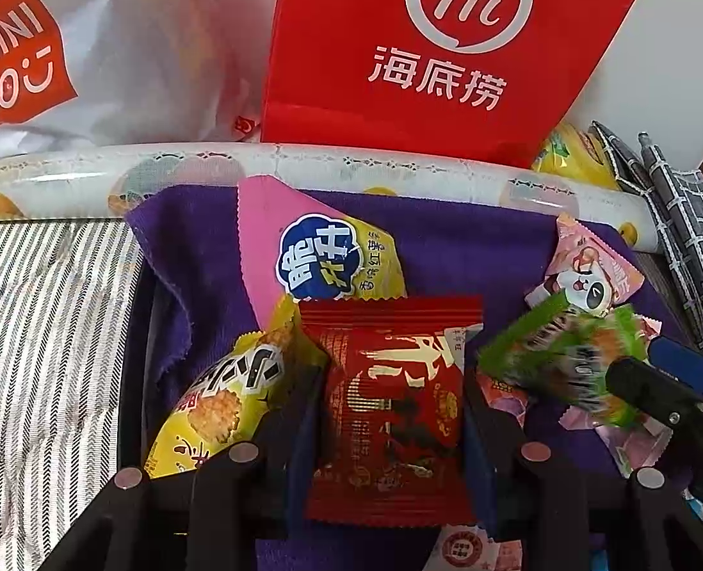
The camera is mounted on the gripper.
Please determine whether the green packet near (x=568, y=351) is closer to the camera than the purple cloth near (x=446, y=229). Yes
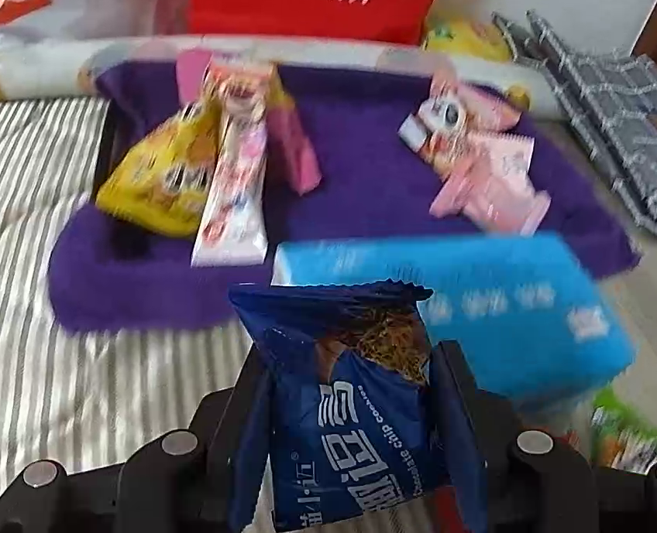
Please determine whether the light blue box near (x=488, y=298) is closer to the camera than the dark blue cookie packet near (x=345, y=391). No
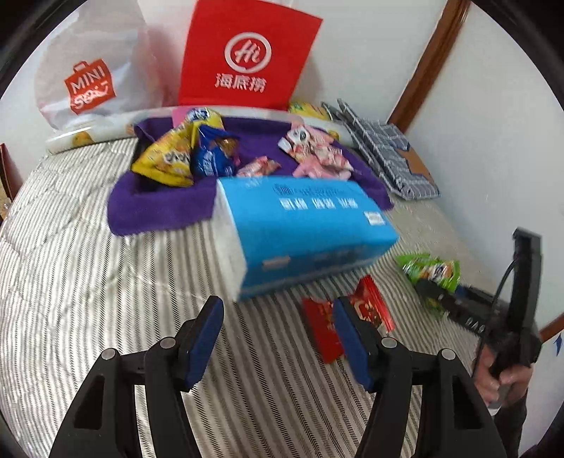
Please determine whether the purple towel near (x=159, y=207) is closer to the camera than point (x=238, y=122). Yes
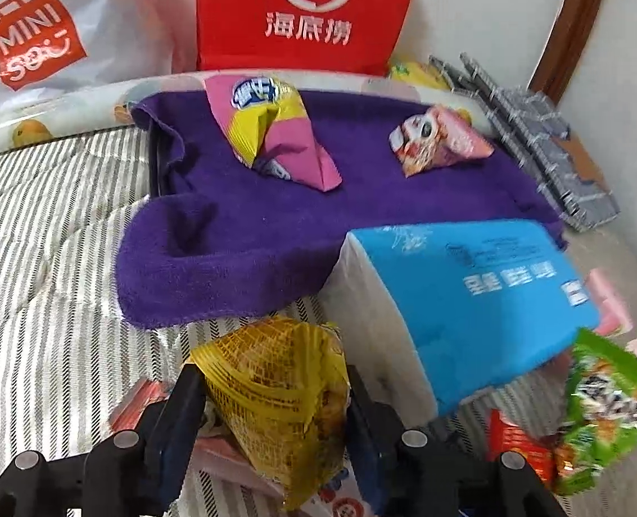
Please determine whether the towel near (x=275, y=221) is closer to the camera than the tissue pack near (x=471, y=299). No
